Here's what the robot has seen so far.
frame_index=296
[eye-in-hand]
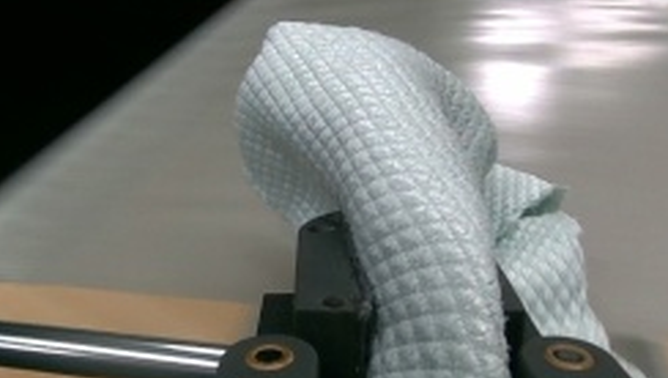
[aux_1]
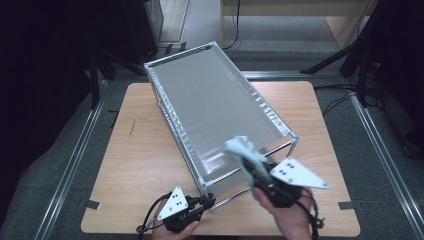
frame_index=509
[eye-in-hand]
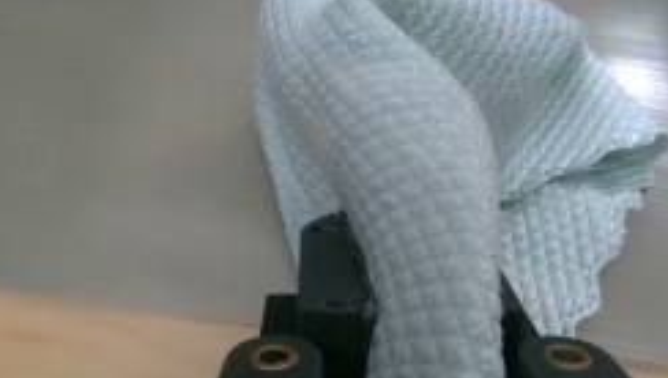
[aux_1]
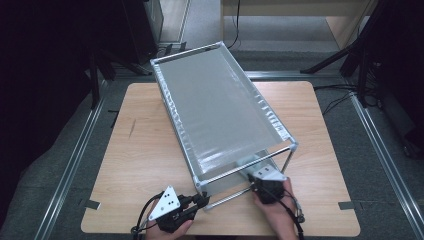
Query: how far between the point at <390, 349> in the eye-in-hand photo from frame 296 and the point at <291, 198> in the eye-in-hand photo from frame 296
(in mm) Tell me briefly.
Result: 54 mm or so.
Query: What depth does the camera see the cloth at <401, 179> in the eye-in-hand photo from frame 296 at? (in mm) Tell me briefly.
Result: 89 mm.
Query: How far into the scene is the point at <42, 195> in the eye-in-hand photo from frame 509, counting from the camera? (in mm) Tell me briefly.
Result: It's roughly 131 mm from the lens.
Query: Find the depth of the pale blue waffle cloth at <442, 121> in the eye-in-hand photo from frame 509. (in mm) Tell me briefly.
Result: Roughly 90 mm.
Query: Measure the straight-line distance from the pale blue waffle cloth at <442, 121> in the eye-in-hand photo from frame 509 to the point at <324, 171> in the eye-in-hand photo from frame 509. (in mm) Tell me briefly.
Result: I get 20 mm.
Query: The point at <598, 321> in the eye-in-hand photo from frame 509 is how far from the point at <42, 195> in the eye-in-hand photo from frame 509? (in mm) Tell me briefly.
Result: I'd say 116 mm.
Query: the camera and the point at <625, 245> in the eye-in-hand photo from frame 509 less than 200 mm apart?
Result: Yes
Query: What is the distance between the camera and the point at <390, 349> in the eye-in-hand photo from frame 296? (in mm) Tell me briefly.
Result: Looks like 78 mm.
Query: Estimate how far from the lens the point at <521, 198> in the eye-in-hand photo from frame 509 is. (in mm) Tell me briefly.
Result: About 107 mm from the camera.
